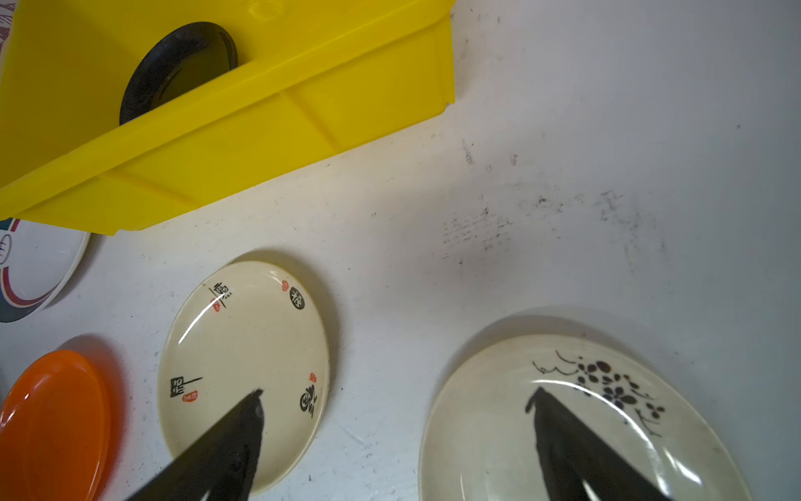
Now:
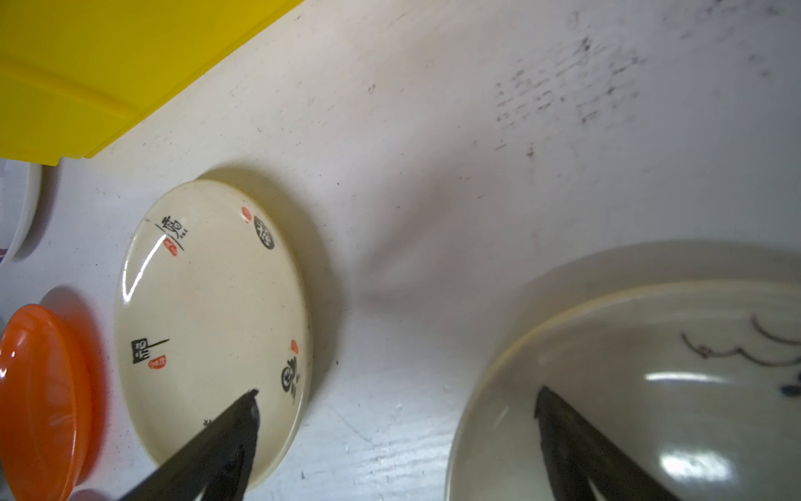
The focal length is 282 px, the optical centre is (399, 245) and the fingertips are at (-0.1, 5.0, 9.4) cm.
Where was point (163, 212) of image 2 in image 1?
[217, 280]
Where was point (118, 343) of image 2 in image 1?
[160, 380]
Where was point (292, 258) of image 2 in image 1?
[319, 315]
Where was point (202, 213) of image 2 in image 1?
[248, 282]
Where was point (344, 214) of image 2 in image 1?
[352, 288]
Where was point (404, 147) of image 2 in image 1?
[392, 251]
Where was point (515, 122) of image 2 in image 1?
[453, 245]
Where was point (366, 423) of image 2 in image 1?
[361, 430]
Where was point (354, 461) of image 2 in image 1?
[350, 461]
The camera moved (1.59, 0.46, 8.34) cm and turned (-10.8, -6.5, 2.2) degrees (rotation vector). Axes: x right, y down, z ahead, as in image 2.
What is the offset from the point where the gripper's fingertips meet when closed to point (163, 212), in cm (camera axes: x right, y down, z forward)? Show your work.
Same point in image 1: (217, 280)
Lens distortion: small
With the camera's turn undone = (217, 280) rotated by (10.8, 6.5, -2.2) degrees = (261, 232)
Parallax in x = 261 - 163 = 98 px
Pixels from centre = 261 - 399 = -138 px
Depth = (focal length * move right - pixels from centre * move ahead) / parallax = (282 * 1.59 - (-138) * 8.34) / 98 = (448.38 - (-1150.92)) / 98 = 1599.3 / 98 = 16.3 cm
Right of the camera = (x - centre x) * depth / focal length = (163 - 399) * 16.3 / 282 = -13.6 cm
Down from the camera = (y - centre y) * depth / focal length = (212 - 245) * 16.3 / 282 = -1.9 cm
Offset = (right, down, depth) - fingertips = (-13.6, -1.9, 16.3) - (-0.1, 5.0, 9.4) = (-13.5, -6.9, 6.9) cm
Between the fingers? no
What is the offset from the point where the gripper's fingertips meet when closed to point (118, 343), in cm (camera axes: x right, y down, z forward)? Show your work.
Same point in image 1: (160, 380)
Lens distortion: small
With the camera's turn undone = (160, 380) rotated by (10.8, 6.5, -2.2) degrees = (227, 319)
Parallax in x = 227 - 118 = 109 px
Pixels from centre = 227 - 399 = -172 px
Depth = (focal length * move right - pixels from centre * move ahead) / parallax = (282 * 1.59 - (-172) * 8.34) / 109 = (448.38 - (-1434.48)) / 109 = 1882.86 / 109 = 17.3 cm
Right of the camera: about -17.3 cm
Down from the camera: about 5.6 cm
Offset = (right, down, depth) - fingertips = (-17.3, 5.6, 17.3) - (-0.1, 5.0, 9.4) = (-17.2, 0.6, 7.9) cm
Between the fingers? no
